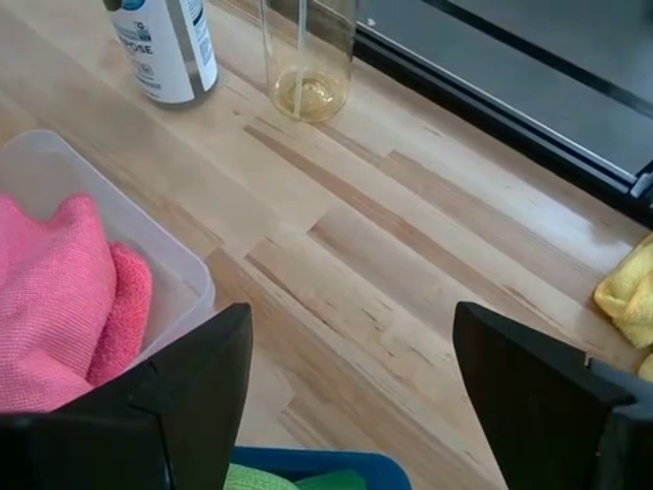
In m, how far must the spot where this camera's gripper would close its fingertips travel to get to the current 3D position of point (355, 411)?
0.21

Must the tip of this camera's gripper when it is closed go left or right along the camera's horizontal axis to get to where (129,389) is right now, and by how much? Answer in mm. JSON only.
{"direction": "left", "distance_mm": 37}

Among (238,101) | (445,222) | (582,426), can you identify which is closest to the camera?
(582,426)

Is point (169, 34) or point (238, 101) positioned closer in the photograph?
point (169, 34)

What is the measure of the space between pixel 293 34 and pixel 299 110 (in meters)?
0.08

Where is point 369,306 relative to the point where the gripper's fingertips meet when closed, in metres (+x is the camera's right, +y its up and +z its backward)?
(0.024, -0.027, -0.219)

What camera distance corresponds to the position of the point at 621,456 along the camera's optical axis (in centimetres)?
5.7

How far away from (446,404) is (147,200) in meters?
0.28

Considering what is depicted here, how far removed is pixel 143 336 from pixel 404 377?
0.18m

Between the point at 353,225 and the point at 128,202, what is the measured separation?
0.552ft

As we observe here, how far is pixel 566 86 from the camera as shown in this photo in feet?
5.56

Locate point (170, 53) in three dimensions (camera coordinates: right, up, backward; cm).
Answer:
(-12.5, 15.3, -35.1)

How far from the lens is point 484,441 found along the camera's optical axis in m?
0.29

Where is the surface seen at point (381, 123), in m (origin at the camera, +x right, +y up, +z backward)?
(0.050, 0.112, -0.408)

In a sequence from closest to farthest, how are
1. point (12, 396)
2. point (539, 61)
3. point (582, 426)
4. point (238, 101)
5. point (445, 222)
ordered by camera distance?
1. point (582, 426)
2. point (12, 396)
3. point (445, 222)
4. point (238, 101)
5. point (539, 61)

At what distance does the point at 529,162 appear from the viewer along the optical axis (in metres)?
0.39

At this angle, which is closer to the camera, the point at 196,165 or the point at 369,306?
the point at 369,306

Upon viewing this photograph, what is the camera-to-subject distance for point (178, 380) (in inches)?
2.60

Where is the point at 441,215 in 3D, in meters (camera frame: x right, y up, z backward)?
(0.094, 0.024, -0.366)

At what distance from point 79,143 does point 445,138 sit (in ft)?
1.08

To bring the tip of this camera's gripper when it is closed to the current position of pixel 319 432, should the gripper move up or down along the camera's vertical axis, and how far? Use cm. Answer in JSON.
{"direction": "down", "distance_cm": 10.4}

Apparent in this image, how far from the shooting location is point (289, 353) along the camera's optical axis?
311 mm

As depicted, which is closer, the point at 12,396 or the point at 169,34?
the point at 12,396

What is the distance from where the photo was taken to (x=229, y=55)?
17.34 inches

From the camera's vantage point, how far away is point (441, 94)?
1.361 ft

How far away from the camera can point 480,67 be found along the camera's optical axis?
172.3cm

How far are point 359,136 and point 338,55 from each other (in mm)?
75
